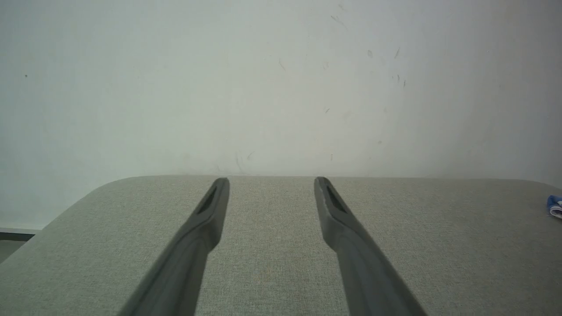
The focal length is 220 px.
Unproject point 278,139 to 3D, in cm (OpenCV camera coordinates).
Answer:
(-0.2, -3.5, 59.5)

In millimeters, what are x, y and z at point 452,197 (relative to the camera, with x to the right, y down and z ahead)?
(321, 83, 393)

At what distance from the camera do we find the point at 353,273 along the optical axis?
0.065m

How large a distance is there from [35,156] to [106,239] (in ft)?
2.013

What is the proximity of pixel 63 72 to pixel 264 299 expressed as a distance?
0.709m

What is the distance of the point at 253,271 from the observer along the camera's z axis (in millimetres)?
248

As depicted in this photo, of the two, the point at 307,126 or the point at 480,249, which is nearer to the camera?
the point at 480,249

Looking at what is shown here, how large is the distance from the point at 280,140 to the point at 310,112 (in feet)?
0.356

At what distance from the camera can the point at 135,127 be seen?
58.6cm

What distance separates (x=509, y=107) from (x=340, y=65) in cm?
47.2

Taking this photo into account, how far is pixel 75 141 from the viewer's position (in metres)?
0.607

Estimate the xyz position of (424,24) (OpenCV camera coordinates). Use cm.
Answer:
(32.3, -28.5, 46.7)

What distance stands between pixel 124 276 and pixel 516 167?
968 millimetres

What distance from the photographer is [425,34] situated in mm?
476

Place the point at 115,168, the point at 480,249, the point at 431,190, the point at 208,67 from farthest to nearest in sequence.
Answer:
the point at 115,168
the point at 208,67
the point at 431,190
the point at 480,249

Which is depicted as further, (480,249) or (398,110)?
(398,110)

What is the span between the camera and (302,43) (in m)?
0.491

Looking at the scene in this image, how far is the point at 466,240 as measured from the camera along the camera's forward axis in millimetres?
287

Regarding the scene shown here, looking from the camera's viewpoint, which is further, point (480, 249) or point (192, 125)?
point (192, 125)

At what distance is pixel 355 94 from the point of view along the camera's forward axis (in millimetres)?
539

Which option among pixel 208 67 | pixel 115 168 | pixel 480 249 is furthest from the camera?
pixel 115 168

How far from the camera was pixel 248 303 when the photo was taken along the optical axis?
216mm

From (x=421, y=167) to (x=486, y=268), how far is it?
417mm
